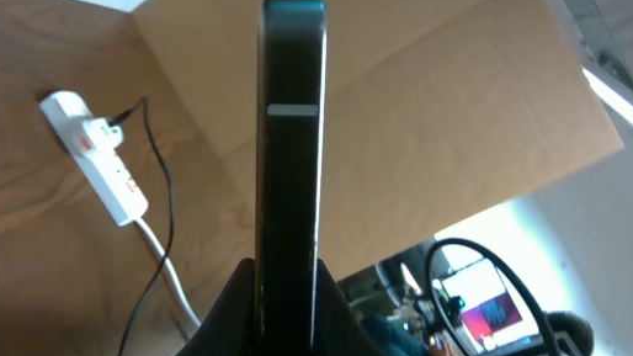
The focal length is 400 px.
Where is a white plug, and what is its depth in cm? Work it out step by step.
Position in the image: (90, 138)
Endpoints: (62, 91), (143, 213)
Apparent size = √((143 − 62)² + (213 − 91)²) = 146 px
Actual size ≈ 21.0 cm
Distance = focal length × actual size ÷ apparent size = 400 × 21.0 ÷ 146 = 57.5 cm
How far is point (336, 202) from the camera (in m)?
0.976
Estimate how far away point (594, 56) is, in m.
3.090
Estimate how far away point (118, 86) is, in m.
0.768
